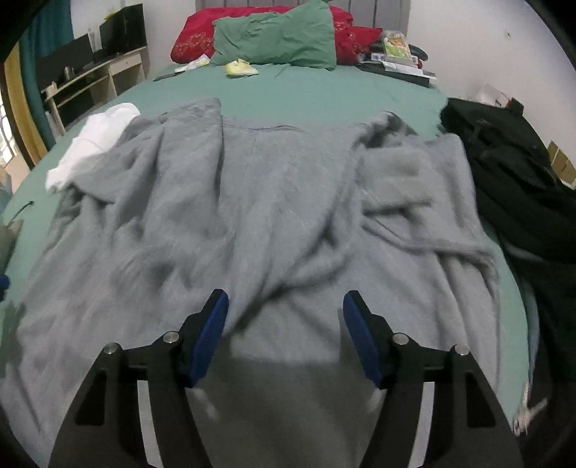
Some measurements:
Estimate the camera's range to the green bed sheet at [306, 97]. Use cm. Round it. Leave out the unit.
39
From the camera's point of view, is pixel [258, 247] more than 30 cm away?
No
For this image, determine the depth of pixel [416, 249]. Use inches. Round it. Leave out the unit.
6
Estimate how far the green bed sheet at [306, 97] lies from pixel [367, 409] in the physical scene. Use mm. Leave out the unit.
491
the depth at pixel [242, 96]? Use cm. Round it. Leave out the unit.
40
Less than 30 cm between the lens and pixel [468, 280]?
Yes
